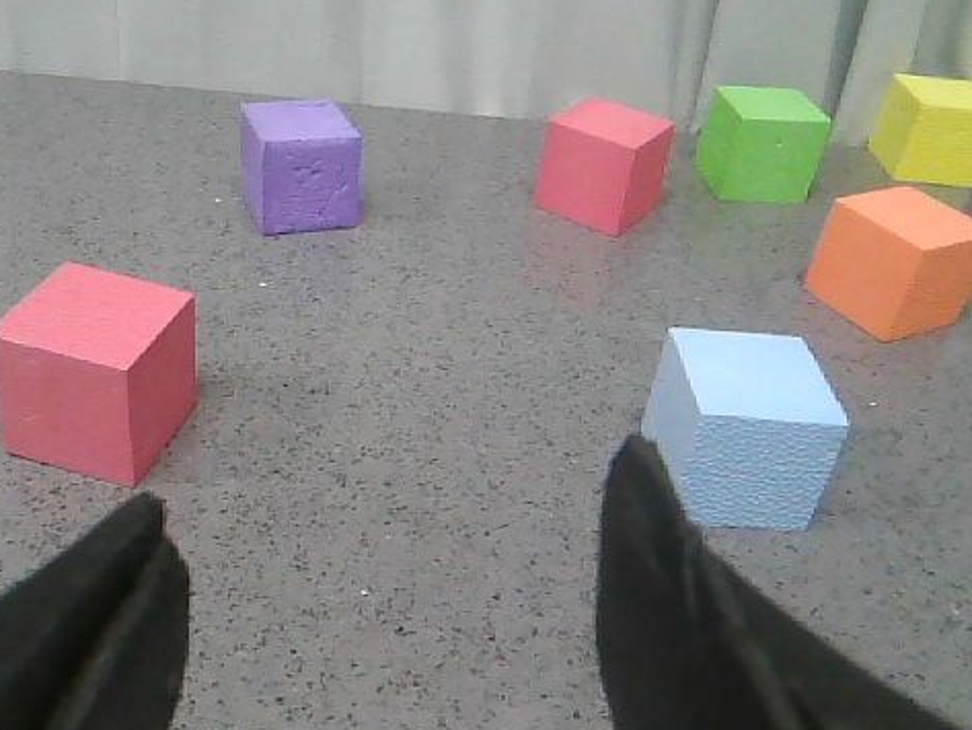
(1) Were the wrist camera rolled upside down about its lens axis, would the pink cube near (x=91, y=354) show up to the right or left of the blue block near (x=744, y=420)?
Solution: right
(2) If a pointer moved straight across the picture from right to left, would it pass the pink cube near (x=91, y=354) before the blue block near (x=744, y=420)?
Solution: no
